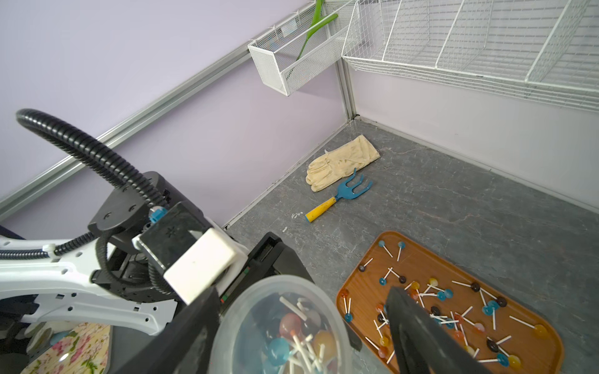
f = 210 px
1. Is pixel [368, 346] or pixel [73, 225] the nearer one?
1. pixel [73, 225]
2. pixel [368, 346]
2
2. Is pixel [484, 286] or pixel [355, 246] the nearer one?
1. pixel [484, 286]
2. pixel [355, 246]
1
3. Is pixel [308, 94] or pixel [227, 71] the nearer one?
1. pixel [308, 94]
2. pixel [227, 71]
2
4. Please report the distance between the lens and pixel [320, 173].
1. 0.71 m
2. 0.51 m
1
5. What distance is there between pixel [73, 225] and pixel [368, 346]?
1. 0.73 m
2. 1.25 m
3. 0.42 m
1
